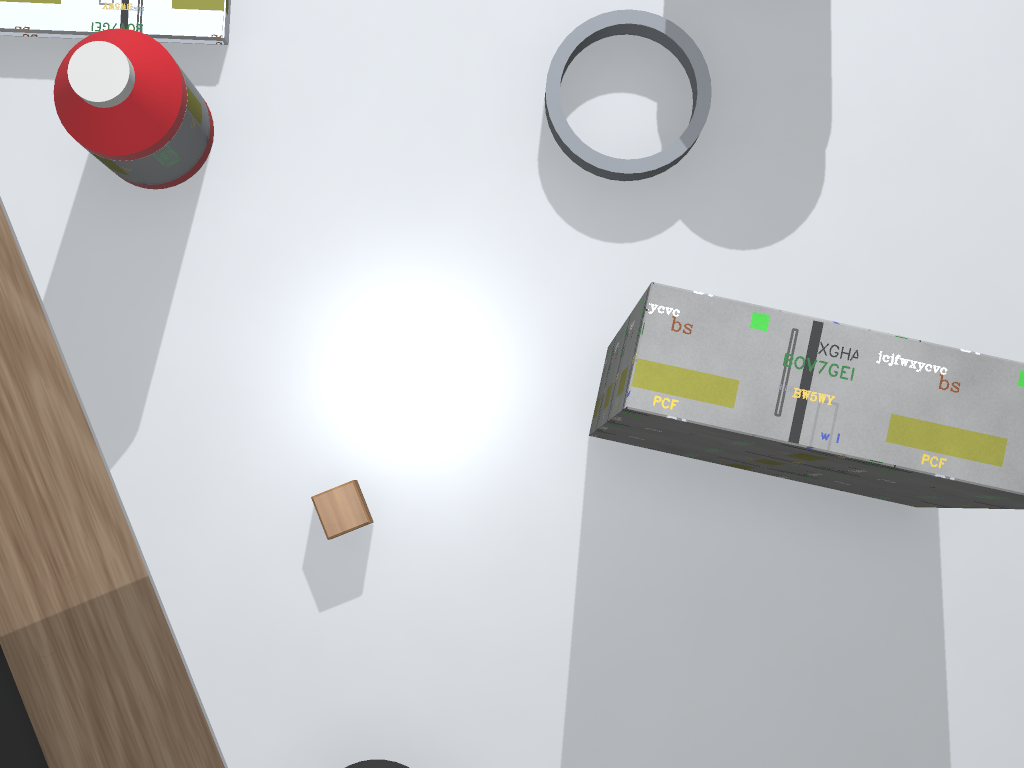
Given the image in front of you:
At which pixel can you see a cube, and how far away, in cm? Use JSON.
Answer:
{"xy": [342, 509], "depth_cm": 97.8}

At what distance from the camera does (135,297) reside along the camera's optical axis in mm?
1010

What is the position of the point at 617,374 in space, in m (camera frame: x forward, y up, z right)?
(0.821, 0.004, 0.048)

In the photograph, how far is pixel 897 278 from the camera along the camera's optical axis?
1012 millimetres

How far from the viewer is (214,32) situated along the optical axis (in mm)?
1003

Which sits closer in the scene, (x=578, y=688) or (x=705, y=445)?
(x=705, y=445)

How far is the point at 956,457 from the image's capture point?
2.296 ft

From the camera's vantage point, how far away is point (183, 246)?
1012 mm

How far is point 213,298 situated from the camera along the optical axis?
3.315ft

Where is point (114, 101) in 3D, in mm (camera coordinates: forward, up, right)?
(878, 138, -194)

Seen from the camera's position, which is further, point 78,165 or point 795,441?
point 78,165

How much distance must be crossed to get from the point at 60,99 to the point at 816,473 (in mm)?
421

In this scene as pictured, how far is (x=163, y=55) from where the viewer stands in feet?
3.00

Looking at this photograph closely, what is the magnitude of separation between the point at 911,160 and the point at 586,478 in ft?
0.84

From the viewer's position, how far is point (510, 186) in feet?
3.33

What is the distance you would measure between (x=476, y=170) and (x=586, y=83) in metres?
0.08

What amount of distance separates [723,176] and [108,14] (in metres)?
0.35
